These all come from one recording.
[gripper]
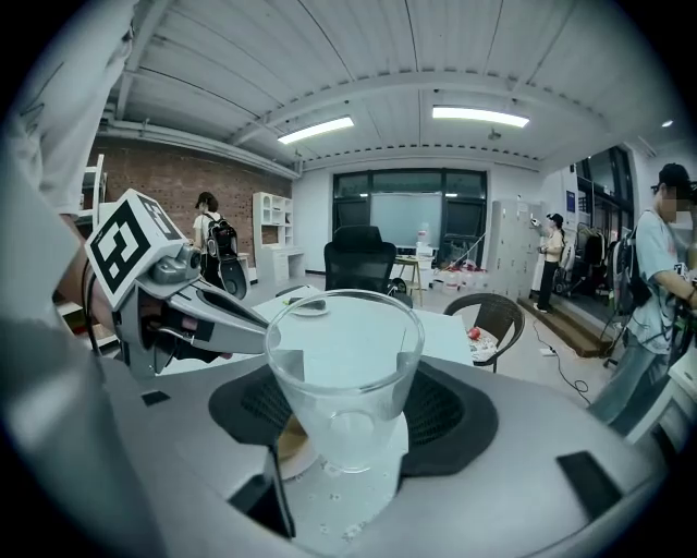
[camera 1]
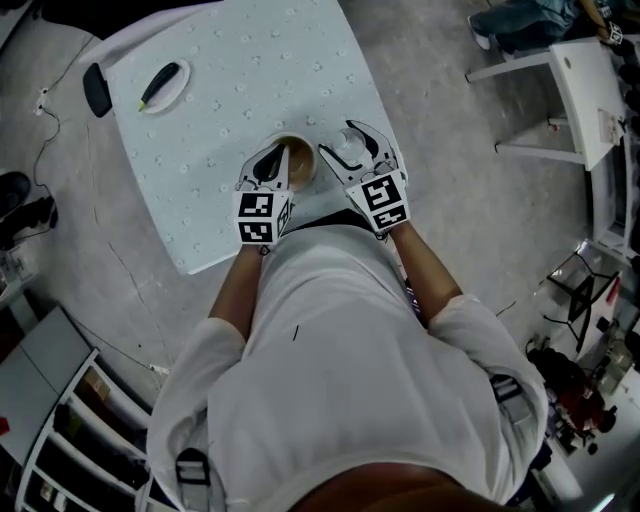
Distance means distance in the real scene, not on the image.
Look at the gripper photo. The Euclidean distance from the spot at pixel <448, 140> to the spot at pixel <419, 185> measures 1.1 m.
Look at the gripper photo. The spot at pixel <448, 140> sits 2.3 m from the camera.
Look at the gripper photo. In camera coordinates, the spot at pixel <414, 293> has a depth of 2.7 m.
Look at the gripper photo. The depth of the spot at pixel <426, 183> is 3.1 m.
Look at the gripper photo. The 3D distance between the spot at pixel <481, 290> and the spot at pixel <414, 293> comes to 1.3 m.
